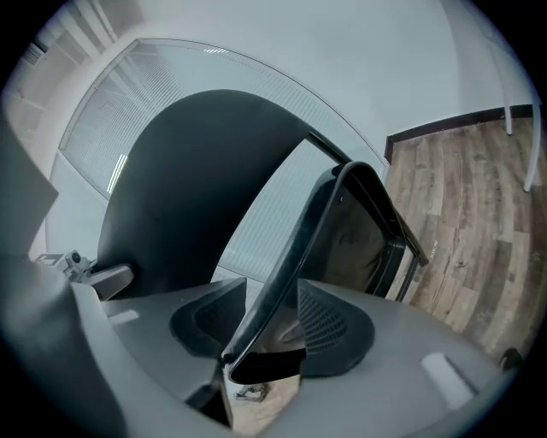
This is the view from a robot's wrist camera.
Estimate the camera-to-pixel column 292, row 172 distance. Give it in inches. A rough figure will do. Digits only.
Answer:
24
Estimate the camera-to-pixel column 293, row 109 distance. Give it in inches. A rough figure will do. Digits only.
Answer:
22
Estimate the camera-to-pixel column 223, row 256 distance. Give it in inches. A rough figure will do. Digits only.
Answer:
22
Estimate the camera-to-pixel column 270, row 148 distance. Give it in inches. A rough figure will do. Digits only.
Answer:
7
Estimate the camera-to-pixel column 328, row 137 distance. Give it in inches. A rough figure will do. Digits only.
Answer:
24
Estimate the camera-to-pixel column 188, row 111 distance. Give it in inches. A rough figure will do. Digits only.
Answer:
5
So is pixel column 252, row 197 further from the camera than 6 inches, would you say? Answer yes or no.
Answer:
Yes
